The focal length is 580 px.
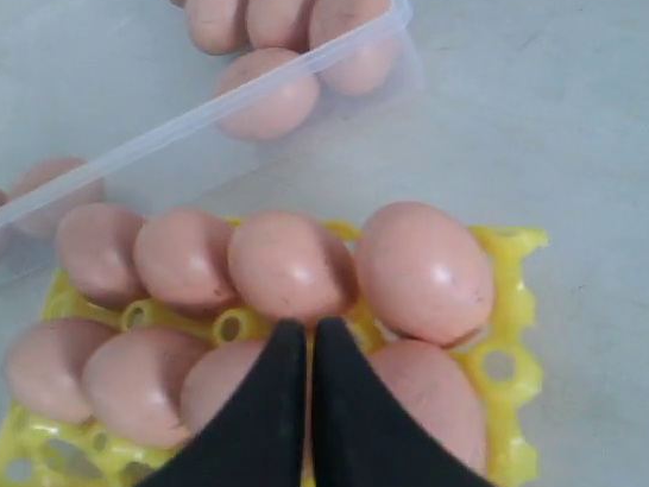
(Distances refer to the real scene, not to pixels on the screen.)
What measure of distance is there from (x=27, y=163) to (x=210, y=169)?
0.179m

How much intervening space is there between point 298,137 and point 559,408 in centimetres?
16.1

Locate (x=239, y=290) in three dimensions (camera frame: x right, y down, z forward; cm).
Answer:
(-3.0, 1.7, 21.0)

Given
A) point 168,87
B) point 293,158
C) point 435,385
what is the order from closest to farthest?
point 435,385 → point 293,158 → point 168,87

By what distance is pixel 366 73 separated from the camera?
248 millimetres

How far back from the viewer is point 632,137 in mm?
232

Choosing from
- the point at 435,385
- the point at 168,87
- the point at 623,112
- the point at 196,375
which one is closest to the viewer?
the point at 435,385

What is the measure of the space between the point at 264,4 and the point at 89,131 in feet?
0.536

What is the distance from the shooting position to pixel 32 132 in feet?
1.329

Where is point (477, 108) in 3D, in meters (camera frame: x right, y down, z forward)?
(0.070, -0.062, 0.267)

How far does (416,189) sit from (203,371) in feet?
0.413

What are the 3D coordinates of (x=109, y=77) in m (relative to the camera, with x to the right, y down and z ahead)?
(-0.145, -0.112, 0.390)

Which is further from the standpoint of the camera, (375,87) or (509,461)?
(375,87)

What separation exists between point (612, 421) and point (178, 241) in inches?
6.41

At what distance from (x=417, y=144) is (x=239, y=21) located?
0.117 m

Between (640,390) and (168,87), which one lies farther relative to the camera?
(168,87)

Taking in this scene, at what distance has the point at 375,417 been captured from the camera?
0.271ft

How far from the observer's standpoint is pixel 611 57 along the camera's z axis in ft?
0.814

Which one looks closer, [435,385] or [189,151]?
[435,385]

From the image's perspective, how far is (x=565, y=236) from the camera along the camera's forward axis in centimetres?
22.9

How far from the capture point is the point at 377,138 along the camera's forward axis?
0.932 ft

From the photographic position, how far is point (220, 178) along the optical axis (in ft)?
0.993

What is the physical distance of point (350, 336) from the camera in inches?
4.30
